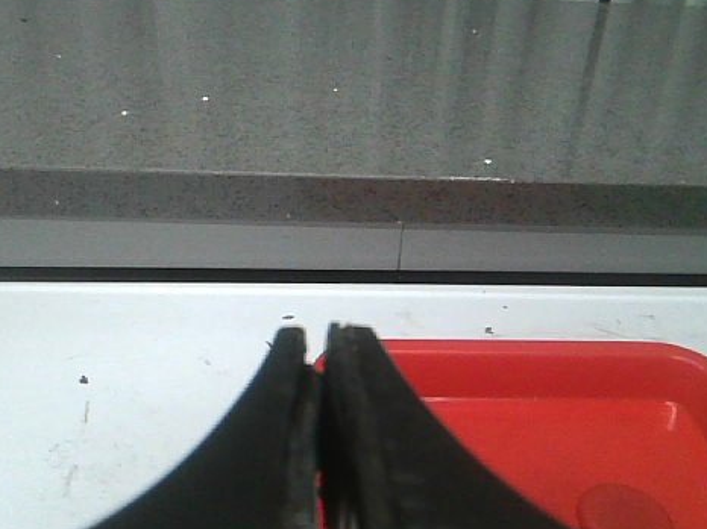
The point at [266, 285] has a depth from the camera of 23 inches.
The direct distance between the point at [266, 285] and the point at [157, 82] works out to 10 inches.
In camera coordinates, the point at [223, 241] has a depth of 22 inches.
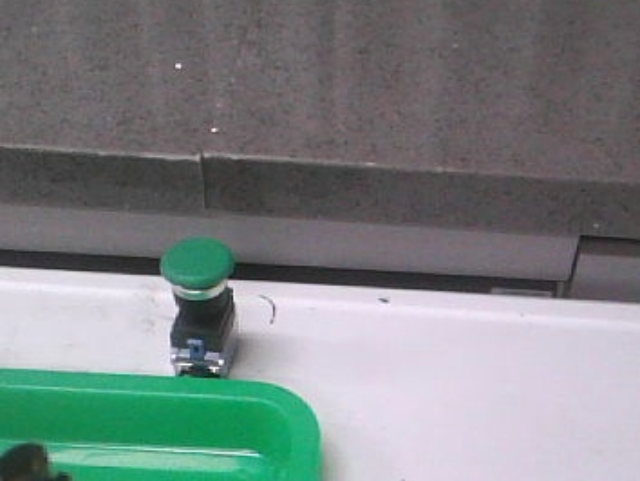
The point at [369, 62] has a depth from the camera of 24 inches.
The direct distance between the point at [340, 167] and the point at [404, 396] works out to 5 inches.
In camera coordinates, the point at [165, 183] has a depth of 21 inches.
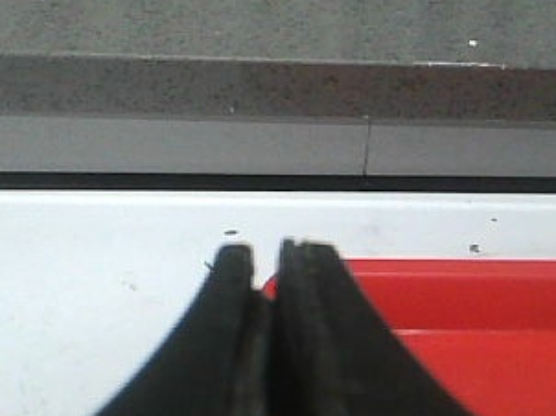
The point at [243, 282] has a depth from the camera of 4 inches.
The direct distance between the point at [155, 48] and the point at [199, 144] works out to 3 inches.
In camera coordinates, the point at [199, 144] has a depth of 23 inches.
